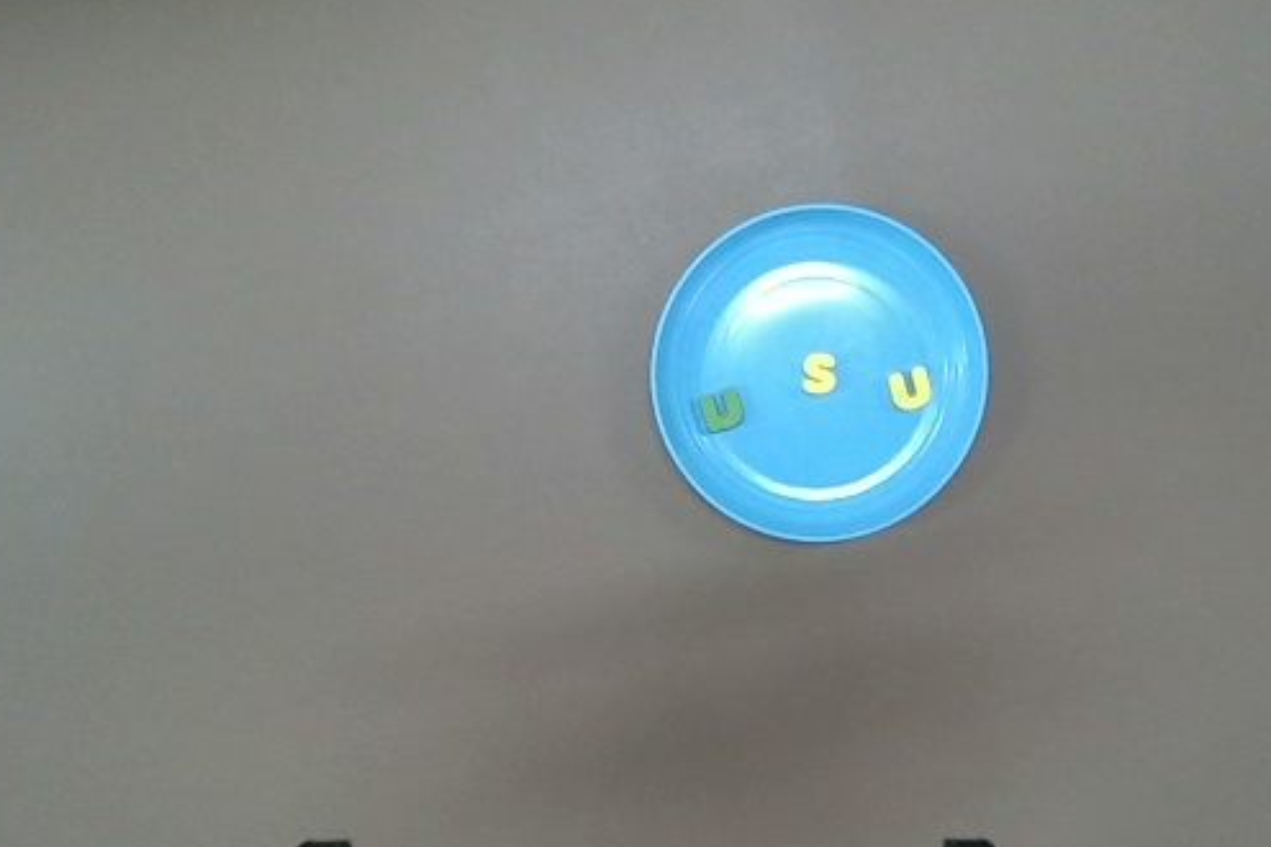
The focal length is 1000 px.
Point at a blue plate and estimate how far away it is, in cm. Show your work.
Location: (817, 370)
Opposite edges: (653, 373), (987, 373)
Size in the image = 987 - 653 = 334 px
True size: about 19.6 cm
Distance = focal length * true size / size in the image = 1000 * 19.6 / 334 = 58.7 cm
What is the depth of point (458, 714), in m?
0.64
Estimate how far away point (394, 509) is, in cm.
62.0
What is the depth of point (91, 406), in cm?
61.2
